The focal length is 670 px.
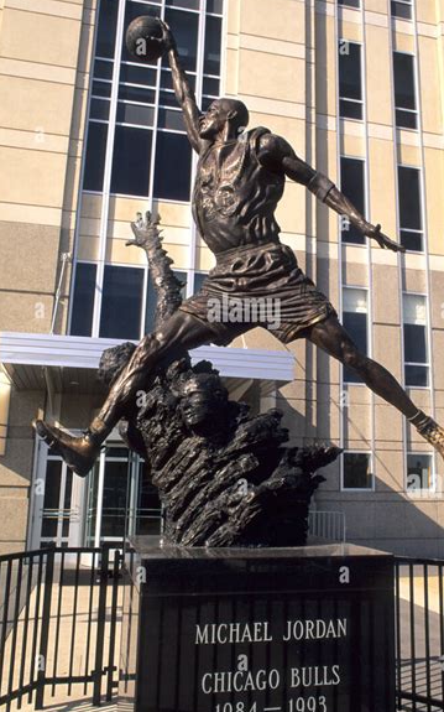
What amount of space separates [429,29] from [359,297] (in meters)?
8.96

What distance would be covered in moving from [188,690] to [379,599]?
114 centimetres

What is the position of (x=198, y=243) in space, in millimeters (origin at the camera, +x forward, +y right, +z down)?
(16851, -587, -2835)

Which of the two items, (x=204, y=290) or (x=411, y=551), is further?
(x=411, y=551)

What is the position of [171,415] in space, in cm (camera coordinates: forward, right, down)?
(473, -35, 42)

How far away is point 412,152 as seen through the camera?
19.2 m

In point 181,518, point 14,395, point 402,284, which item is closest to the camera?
point 181,518

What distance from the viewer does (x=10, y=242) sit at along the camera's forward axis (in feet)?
50.8

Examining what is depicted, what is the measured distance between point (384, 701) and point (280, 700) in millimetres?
604

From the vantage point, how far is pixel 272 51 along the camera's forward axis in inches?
707

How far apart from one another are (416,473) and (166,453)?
13895mm

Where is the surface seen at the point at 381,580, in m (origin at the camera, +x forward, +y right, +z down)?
(3.78, 0.90, 1.26)

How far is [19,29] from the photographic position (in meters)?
16.5

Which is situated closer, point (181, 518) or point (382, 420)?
point (181, 518)

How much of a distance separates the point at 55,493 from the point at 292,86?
12109mm

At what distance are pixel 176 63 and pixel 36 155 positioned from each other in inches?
469

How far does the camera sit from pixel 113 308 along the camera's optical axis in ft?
52.8

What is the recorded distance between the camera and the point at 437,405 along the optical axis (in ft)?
58.1

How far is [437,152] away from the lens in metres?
19.3

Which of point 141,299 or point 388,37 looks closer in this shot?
point 141,299

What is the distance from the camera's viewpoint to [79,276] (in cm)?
1616

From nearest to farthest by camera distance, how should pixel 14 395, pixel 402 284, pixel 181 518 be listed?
pixel 181 518 < pixel 14 395 < pixel 402 284

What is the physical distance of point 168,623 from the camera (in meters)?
3.51
